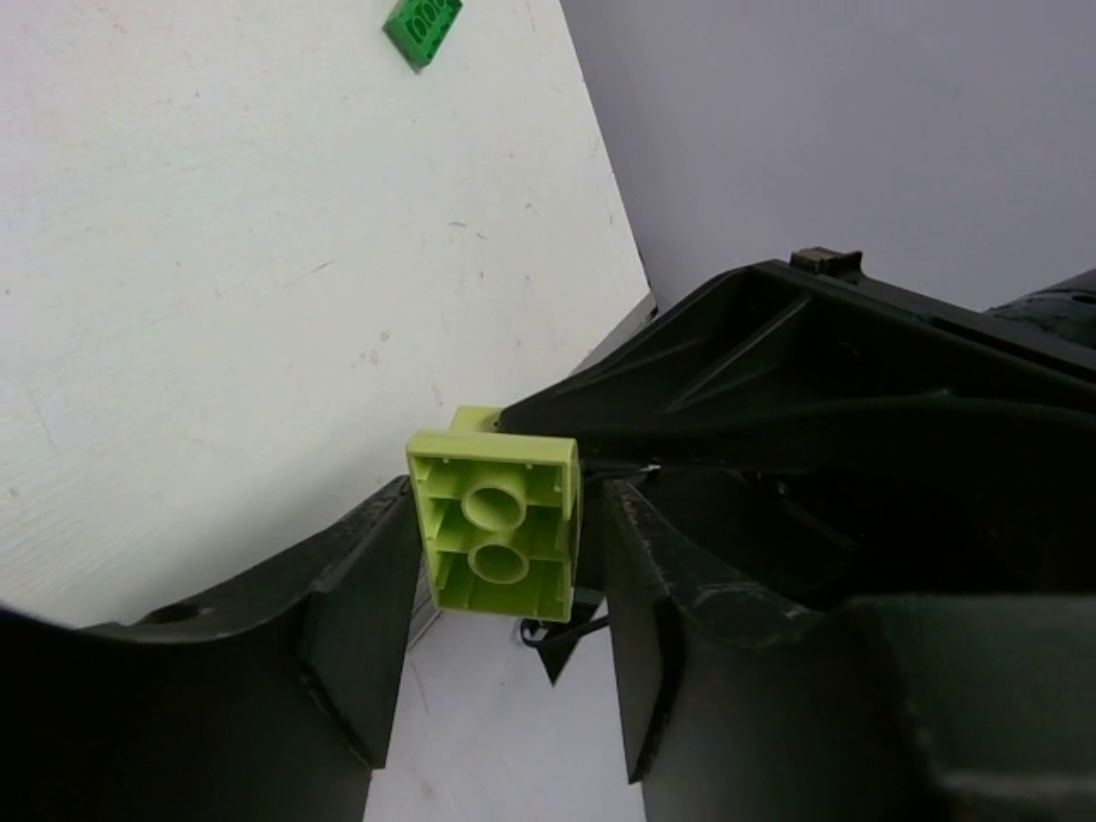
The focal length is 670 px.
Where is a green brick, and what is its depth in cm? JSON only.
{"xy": [497, 495], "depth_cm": 13.9}
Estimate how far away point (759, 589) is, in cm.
8.5
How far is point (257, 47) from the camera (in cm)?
32.6
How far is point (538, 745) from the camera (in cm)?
46.7
